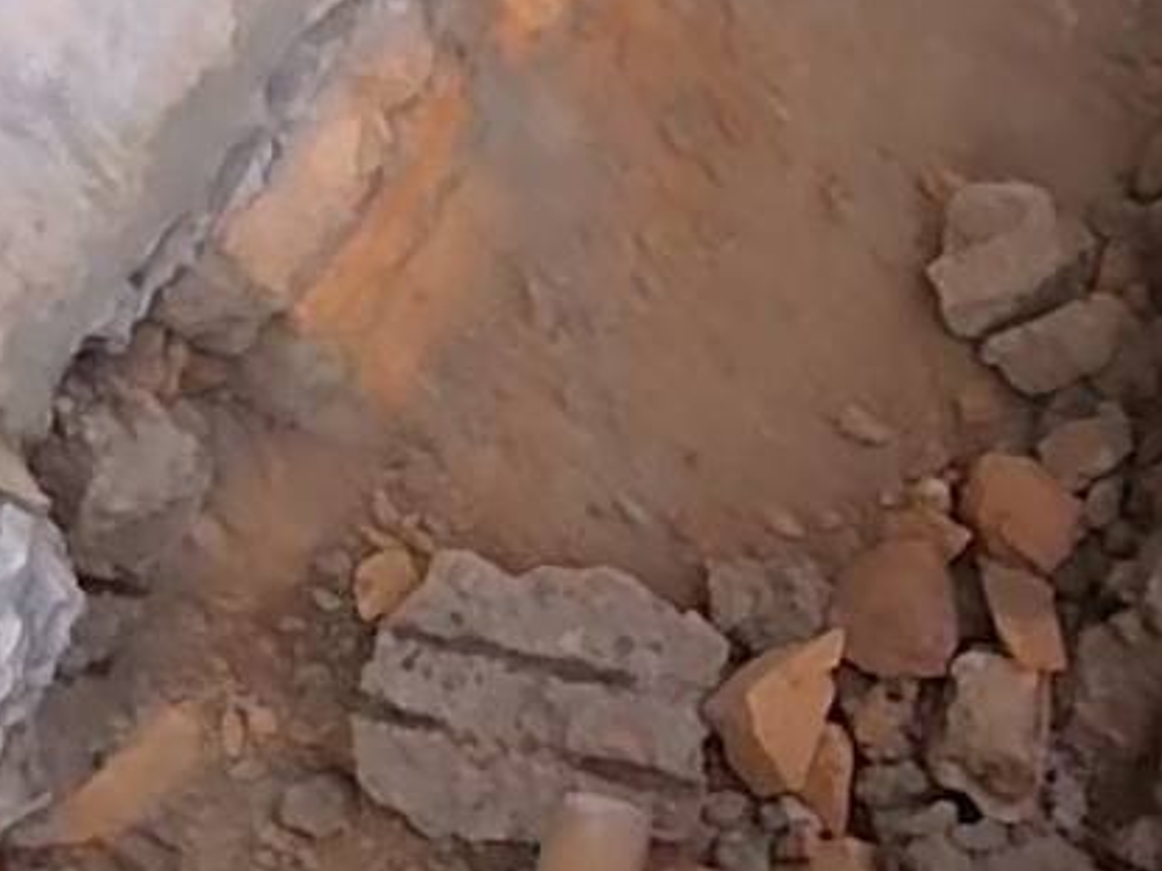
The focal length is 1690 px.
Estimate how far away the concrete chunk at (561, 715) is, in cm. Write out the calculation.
Edges: (359, 676), (721, 674)
Real span ≈ 15.4 cm
Span in the image = √((721 - 359)² + (676 - 674)²) = 362 px
Depth = focal length · real span / span in the image = 1690 · 15.4 / 362 = 71.9 cm
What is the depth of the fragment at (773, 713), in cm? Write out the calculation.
Edges: (830, 629), (773, 798)
Real span ≈ 7.3 cm
Span in the image = √((830 - 773)² + (798 - 629)²) = 178 px
Depth = focal length · real span / span in the image = 1690 · 7.3 / 178 = 69.3 cm
